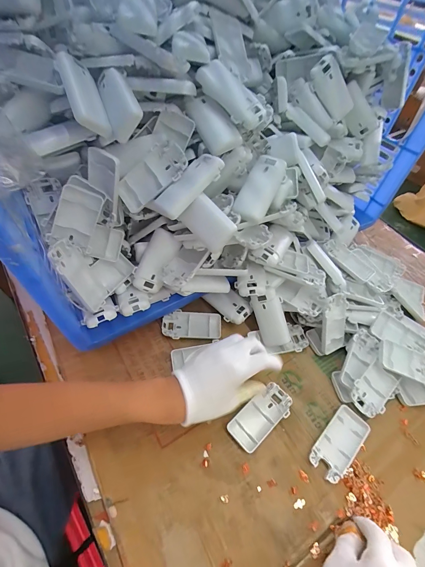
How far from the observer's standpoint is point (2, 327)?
4.237 feet

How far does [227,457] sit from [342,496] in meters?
0.147

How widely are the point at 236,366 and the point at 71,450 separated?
241mm

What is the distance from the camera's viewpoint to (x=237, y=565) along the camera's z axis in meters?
0.308

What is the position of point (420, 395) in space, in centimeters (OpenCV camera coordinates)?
(30.8, 16.6, 41.8)

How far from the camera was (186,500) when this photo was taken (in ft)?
1.119

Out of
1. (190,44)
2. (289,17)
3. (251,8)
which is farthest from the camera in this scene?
(289,17)

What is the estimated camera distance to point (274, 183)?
368 mm

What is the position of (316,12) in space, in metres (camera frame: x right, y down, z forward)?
(0.160, -0.417, 0.434)

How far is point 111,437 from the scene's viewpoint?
37.4 cm

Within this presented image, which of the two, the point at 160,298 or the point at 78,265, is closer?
the point at 78,265

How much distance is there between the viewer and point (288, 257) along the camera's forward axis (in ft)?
1.425

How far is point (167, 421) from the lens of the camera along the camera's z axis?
1.055 ft

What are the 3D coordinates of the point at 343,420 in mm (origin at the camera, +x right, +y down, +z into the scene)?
(183, 192, 393)

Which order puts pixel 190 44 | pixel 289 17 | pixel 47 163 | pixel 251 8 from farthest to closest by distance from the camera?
pixel 289 17 → pixel 251 8 → pixel 47 163 → pixel 190 44

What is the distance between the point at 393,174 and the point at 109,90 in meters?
0.525

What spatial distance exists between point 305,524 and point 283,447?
8.0 centimetres

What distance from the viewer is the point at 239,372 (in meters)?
0.336

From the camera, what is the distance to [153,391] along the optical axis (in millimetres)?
330

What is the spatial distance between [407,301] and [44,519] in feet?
2.252

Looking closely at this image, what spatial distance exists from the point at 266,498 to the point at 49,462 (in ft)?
1.145

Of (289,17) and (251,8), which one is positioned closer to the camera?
(251,8)
